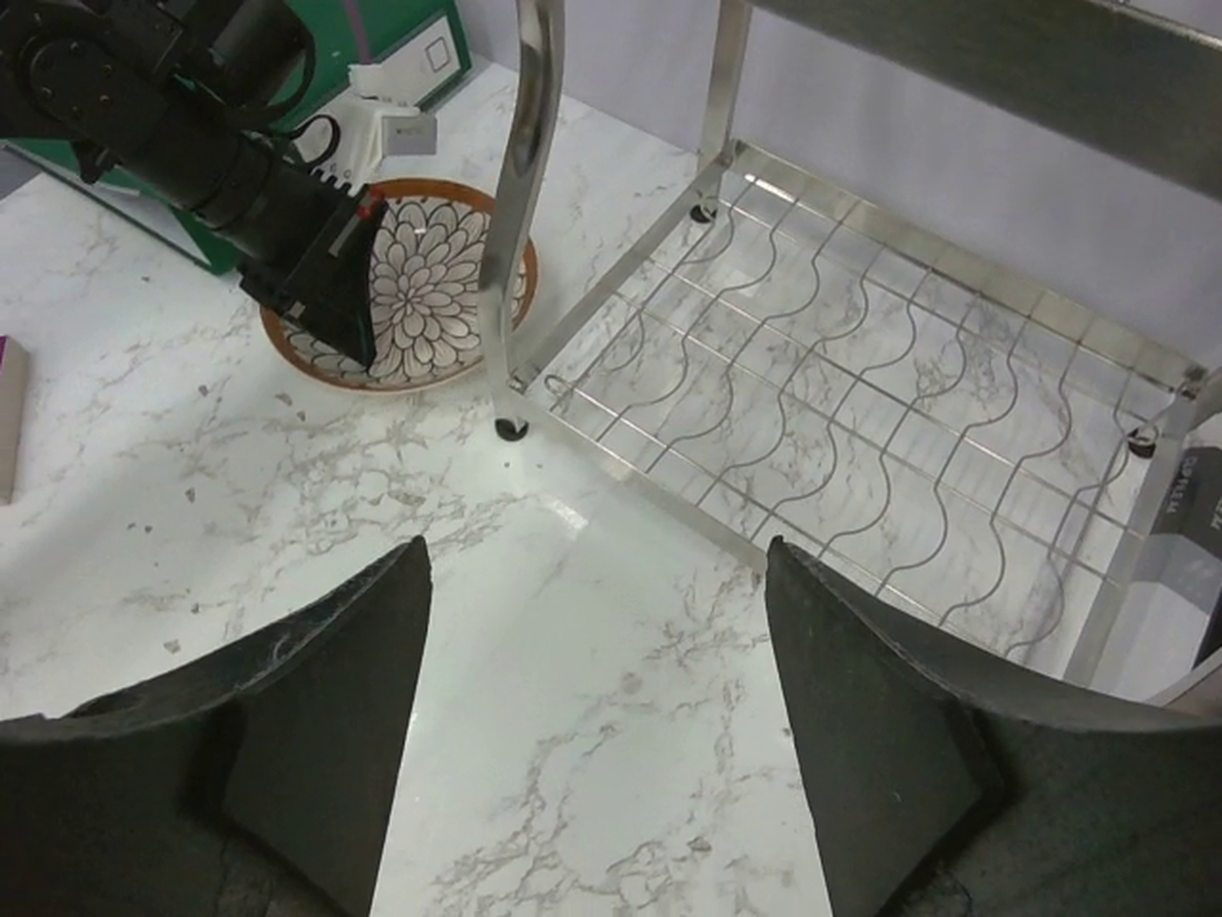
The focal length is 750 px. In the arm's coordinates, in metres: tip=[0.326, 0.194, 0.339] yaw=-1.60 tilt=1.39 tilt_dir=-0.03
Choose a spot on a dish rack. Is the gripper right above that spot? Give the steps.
Dish rack: at (799, 367)
Going straight down, the gripper lands at: (593, 777)
Gap right in the image: about 0.152 m
Gap up in the image: about 0.283 m
Image right, in the arm's axes = (cos(yaw), sin(yaw)) = (cos(-1.60), sin(-1.60)) = (-0.029, -1.000)
Image up, in the arm's axes = (-sin(yaw), cos(yaw)) = (1.000, -0.029)
Move = gap right * image right + gap up * image up = 0.152 * (-0.029, -1.000) + 0.283 * (1.000, -0.029) = (0.279, -0.160) m
Goal = tip + move = (0.326, 0.194) + (0.279, -0.160) = (0.605, 0.034) m
Length of the move = sqrt(0.279^2 + (-0.160)^2) = 0.322 m
Lined up (within 0.02 m)? 0.322 >= 0.02, so no
